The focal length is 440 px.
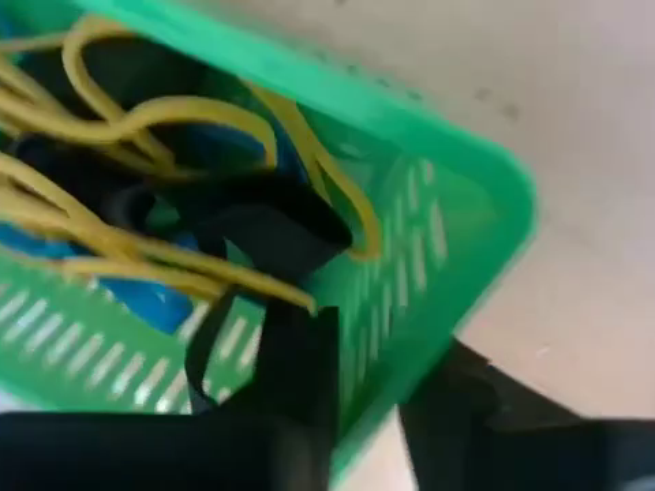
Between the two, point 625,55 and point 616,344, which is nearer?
point 625,55

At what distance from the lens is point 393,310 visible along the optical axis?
8.9 cm

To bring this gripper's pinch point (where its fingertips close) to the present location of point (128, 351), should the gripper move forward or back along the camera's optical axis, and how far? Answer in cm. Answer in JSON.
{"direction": "forward", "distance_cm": 2.5}

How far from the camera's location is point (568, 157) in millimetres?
103

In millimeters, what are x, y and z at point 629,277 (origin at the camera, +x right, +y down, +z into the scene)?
(78, 8, 114)

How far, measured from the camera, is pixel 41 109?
0.096 m

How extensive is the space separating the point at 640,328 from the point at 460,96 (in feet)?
0.266

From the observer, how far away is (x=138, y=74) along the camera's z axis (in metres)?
0.098

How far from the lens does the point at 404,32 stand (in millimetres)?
98

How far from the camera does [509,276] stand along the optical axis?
0.123 metres

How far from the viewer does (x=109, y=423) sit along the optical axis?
35mm

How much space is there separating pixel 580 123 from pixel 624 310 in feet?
0.179

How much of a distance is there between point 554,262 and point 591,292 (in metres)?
0.014

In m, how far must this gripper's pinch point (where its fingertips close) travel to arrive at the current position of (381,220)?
0.027

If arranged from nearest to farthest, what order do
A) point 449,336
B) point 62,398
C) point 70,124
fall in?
point 449,336 < point 70,124 < point 62,398

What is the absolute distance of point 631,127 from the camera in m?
0.096

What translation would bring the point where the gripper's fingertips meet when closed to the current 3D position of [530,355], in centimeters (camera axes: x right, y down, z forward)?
(5.3, 1.4, 2.6)

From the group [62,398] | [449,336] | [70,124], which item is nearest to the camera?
[449,336]

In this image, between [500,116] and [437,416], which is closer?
[437,416]

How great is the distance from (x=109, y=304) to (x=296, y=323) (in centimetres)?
7.8

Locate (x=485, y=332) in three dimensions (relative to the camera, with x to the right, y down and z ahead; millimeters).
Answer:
(48, 27, 135)

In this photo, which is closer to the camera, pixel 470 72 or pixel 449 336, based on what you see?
pixel 449 336

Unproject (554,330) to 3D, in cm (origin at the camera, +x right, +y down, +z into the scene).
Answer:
(6.6, 2.5, 12.8)

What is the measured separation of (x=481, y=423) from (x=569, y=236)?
0.240 feet

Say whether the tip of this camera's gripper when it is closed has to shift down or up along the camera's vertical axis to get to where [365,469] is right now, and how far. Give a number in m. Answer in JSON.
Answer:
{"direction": "down", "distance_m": 0.079}

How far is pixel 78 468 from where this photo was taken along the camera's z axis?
0.118 ft

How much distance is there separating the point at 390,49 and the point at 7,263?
0.432 feet
